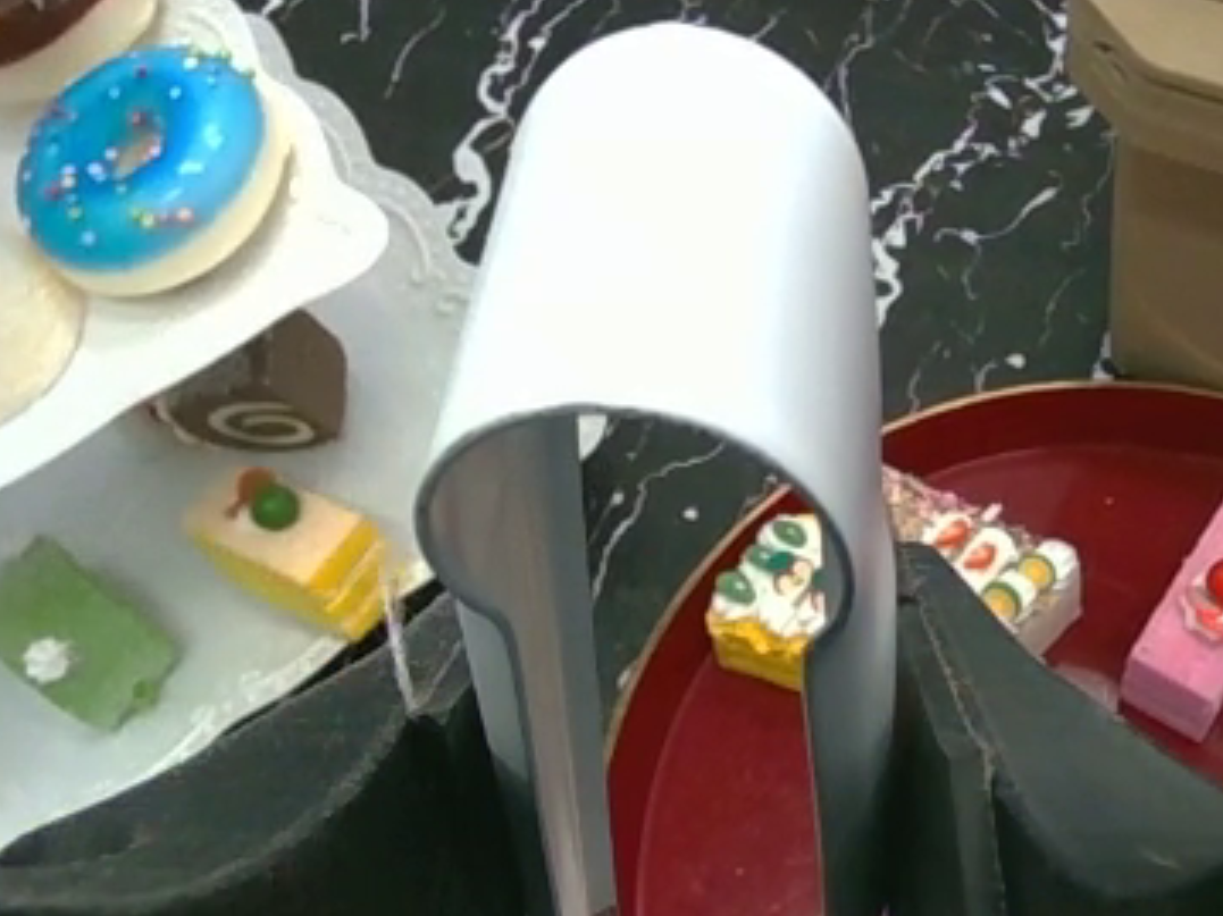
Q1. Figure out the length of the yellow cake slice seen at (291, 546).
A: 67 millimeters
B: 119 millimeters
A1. A

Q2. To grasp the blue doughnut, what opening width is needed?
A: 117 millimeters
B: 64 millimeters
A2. B

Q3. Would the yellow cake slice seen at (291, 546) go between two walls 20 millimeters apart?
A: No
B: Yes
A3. A

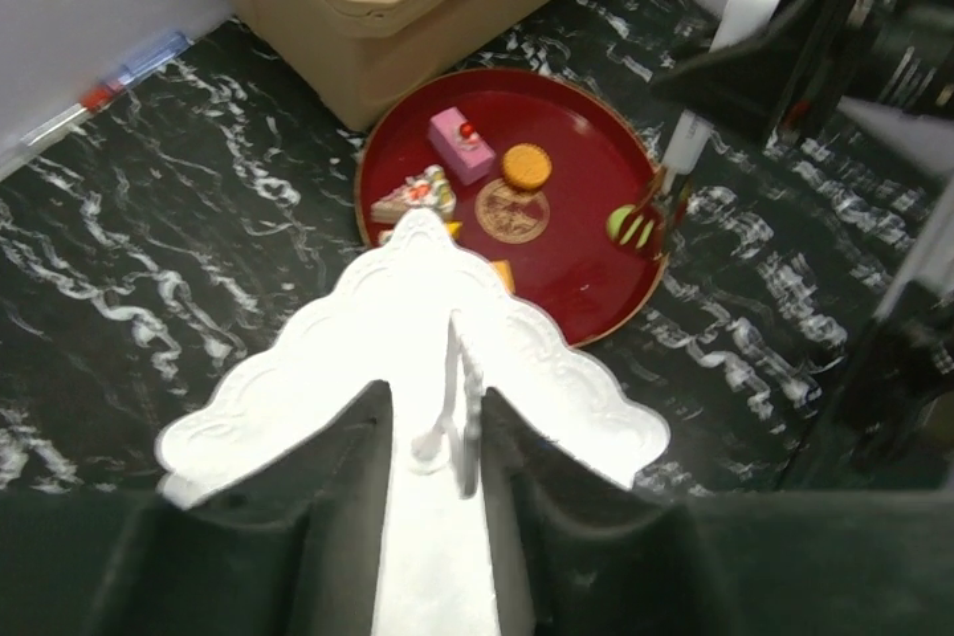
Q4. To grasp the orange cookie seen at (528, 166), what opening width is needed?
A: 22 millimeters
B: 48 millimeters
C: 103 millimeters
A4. B

